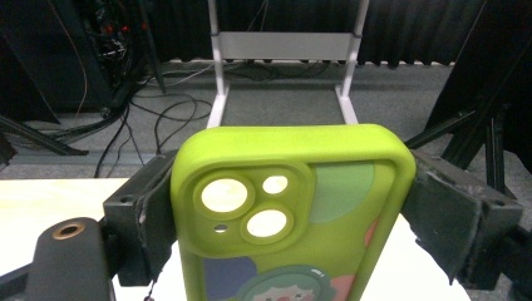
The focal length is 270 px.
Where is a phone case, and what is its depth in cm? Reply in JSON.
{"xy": [289, 192], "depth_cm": 7.7}
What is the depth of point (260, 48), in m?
1.494
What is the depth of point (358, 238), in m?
0.090
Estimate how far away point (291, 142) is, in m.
0.075
